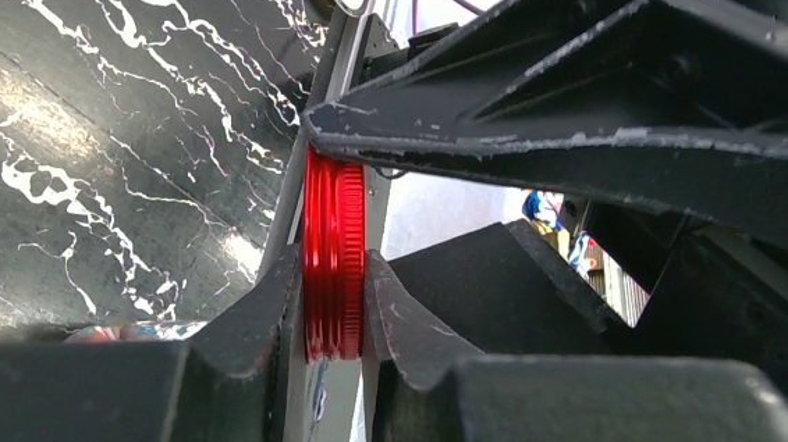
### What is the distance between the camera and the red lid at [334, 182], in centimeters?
12.6

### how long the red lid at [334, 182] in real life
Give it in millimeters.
46

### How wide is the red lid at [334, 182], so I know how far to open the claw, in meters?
0.013

